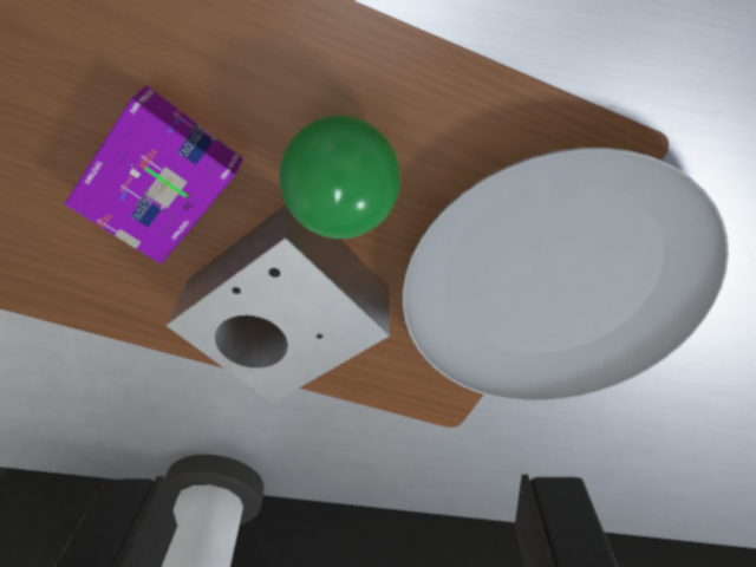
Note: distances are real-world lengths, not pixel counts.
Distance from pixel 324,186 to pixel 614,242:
190 millimeters
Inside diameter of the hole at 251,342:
44 millimeters
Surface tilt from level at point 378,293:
90°
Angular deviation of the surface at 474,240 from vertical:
90°
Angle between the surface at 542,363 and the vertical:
66°
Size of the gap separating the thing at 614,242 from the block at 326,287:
9 millimeters
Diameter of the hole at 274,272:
7 millimeters
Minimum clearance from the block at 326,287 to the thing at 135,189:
23 millimeters
